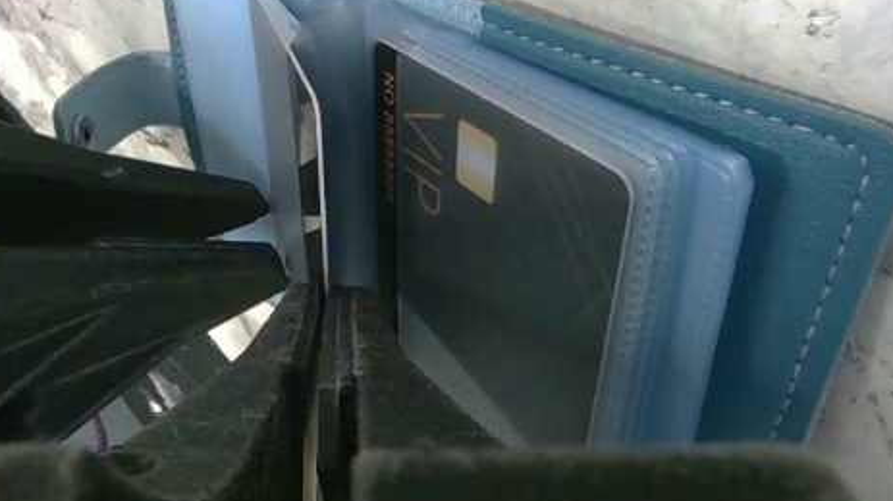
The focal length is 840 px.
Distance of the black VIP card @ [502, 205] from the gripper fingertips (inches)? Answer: Approx. 1.7 in
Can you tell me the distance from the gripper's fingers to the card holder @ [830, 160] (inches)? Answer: Approx. 3.3 in
